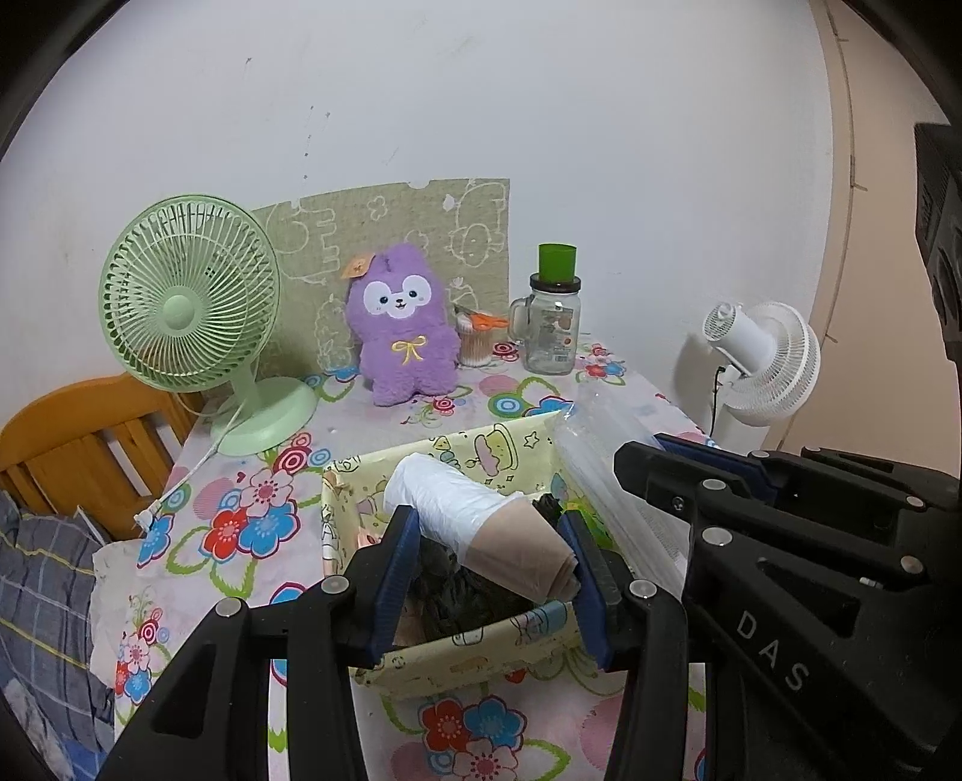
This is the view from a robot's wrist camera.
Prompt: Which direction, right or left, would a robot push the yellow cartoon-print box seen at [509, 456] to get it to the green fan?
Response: left

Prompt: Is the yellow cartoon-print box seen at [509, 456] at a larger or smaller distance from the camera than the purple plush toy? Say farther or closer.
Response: closer

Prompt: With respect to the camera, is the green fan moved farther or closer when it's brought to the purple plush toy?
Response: farther

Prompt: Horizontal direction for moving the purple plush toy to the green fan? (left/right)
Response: left

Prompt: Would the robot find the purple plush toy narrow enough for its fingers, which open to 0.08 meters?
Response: no

